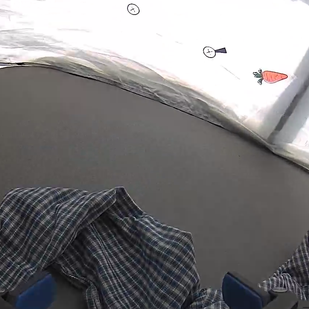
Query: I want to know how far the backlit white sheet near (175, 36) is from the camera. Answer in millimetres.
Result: Depth: 558mm.
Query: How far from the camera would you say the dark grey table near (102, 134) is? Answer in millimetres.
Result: I'd say 498mm.
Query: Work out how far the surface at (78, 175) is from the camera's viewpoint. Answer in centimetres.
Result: That's 41.4cm.
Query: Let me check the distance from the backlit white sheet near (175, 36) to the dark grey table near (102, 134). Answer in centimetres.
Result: roughly 27.1cm
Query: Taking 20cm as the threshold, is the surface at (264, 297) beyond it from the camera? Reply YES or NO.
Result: NO
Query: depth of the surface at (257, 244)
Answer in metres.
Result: 0.407m from the camera.
